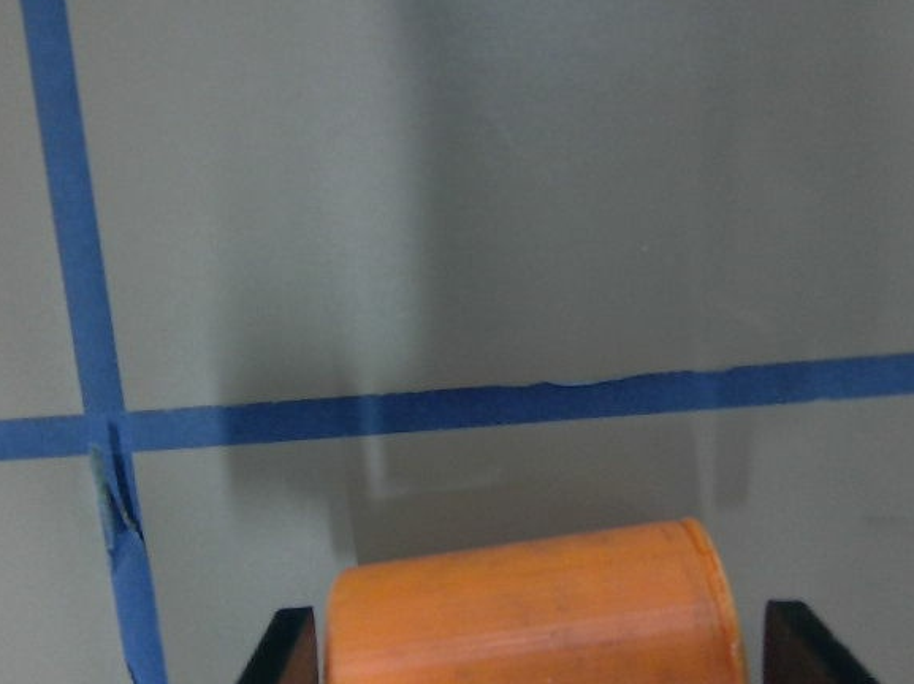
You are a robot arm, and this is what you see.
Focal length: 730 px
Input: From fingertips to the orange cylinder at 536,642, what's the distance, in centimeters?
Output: Around 1.6 cm
